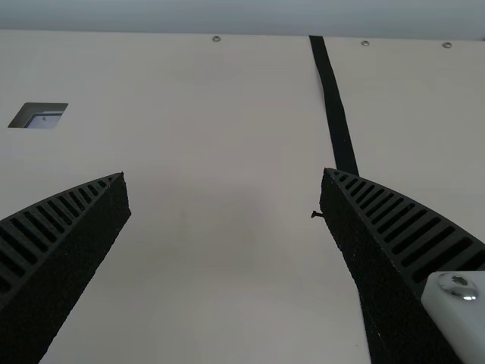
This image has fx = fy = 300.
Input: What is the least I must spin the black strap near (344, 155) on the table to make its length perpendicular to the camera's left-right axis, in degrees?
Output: 1°
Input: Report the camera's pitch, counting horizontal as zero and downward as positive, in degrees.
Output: 54°
